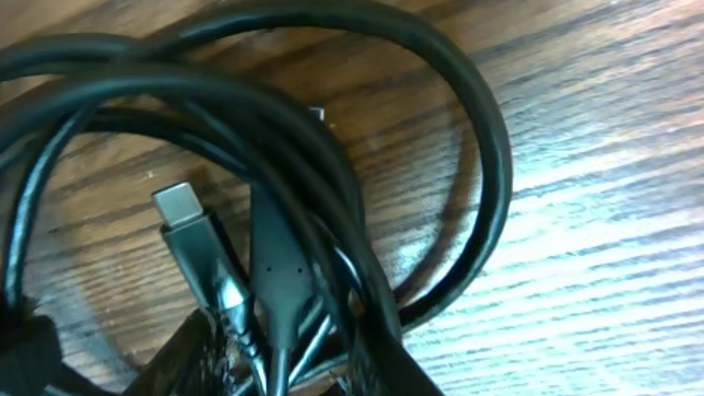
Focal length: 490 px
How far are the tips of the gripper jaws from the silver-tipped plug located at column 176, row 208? Roughly 34 millimetres.
